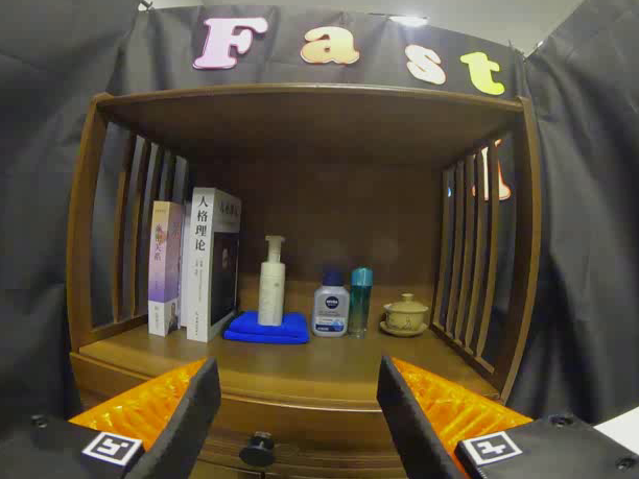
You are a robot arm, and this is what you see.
Prompt: Seen from the camera, which is farther off, the surface at (544, 386) or the counter @ (350, 365)?
A. the counter @ (350, 365) B. the surface at (544, 386)
Response: B

Prompt: How far are the surface at (156, 17) and the counter @ (350, 365) from each other?
A. 156.4 centimeters B. 85.8 centimeters
Response: A

Prompt: How far is the surface at (116, 280) from where the picture was taken?
A. 44.5 centimeters B. 29.2 centimeters
Response: A

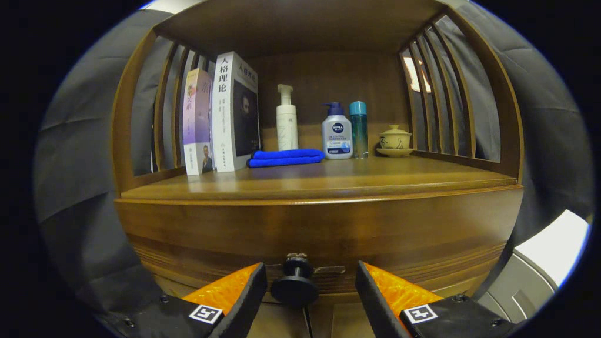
Prompt: How far are the folded blue cloth @ (286, 157) and the surface at (186, 237) from each other?
A. 35.0 centimeters B. 22.3 centimeters
Response: B

Prompt: How far is the saucer @ (395, 153) from where the picture was taken?
A. 8.5 centimeters B. 37.5 centimeters C. 22.8 centimeters D. 13.9 centimeters
Response: B

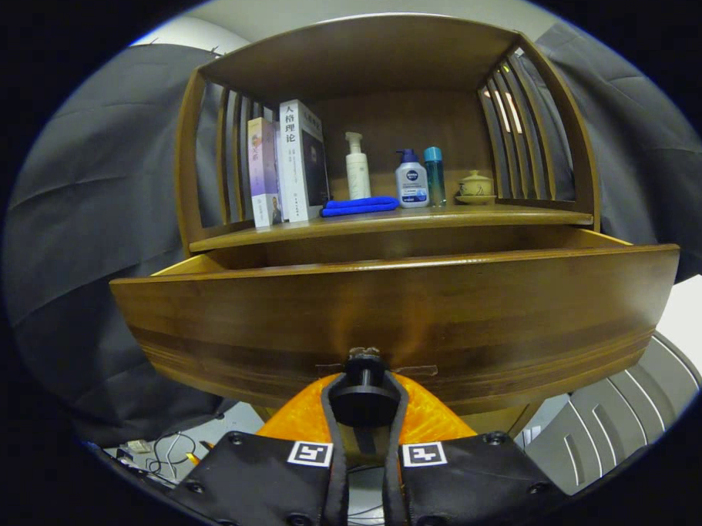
Prompt: How far are the countertop @ (488, 214) and the white pump bottle @ (357, 167) from each other?
A. 50.2 centimeters B. 31.7 centimeters
Response: B

Prompt: How far is the countertop @ (488, 214) from where the picture was taken?
A. 22.0 centimeters B. 65.0 centimeters C. 37.9 centimeters
Response: A

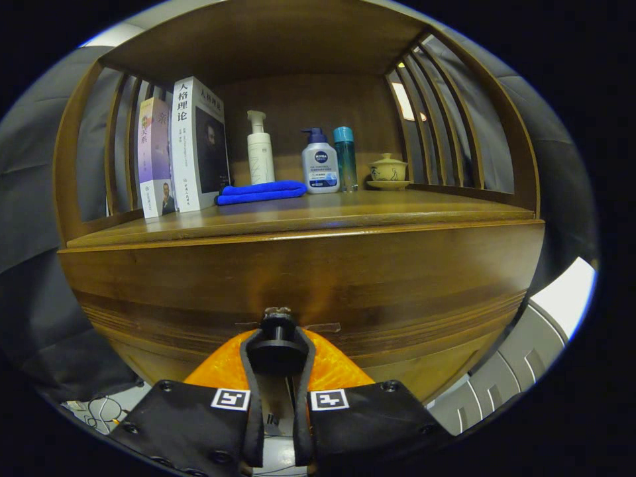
Prompt: How far are the white pump bottle @ (260, 149) and the teal bottle @ (345, 158) from each other?
A. 78.9 centimeters B. 45.3 centimeters C. 14.9 centimeters D. 26.0 centimeters
Response: C

Prompt: How far is the folded blue cloth @ (262, 192) from where the picture was taken?
A. 15.1 centimeters B. 30.8 centimeters
Response: B

